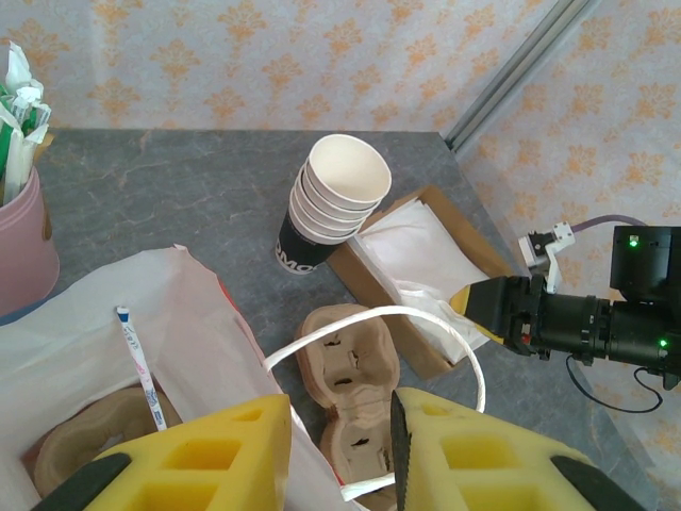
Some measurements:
Prompt: Facing the same way as the lens, would the bag near (x=65, y=357) be off to your left or right?
A: left B: right
Response: A

Prompt: Which side edge, left or right, could the bag near (x=65, y=357) reach with the shorter sideways trip?
A: left B: right
Response: A

